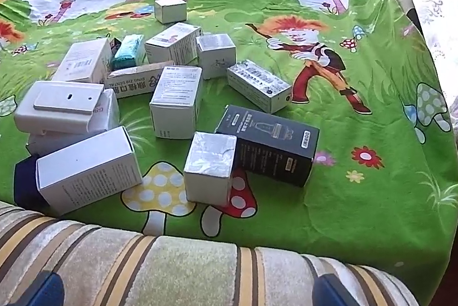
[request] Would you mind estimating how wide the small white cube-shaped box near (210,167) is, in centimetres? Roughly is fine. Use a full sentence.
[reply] The breadth of the small white cube-shaped box near (210,167) is about 3 centimetres.
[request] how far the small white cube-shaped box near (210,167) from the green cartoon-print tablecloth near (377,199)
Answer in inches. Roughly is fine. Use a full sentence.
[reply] Measured point to point, the small white cube-shaped box near (210,167) and the green cartoon-print tablecloth near (377,199) are 6 inches apart.
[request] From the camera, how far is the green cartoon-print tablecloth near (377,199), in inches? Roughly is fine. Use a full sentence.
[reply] The green cartoon-print tablecloth near (377,199) lies at roughly 9 inches from the camera.
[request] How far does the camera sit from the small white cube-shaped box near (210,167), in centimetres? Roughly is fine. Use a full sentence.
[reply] In this image, the depth of the small white cube-shaped box near (210,167) is roughly 21 centimetres.
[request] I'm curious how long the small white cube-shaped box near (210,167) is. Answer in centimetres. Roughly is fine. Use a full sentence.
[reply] Measured end to end, the small white cube-shaped box near (210,167) is approximately 6 centimetres.
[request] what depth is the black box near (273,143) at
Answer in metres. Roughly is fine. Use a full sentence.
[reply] The black box near (273,143) lies at roughly 0.23 metres from the camera.
